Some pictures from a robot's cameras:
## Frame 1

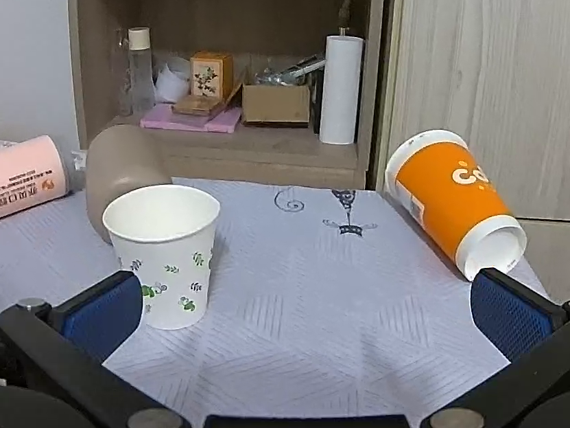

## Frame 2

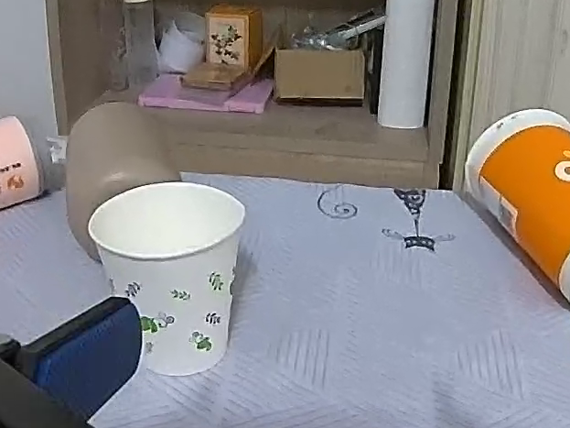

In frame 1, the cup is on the left.
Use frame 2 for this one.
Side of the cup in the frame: left.
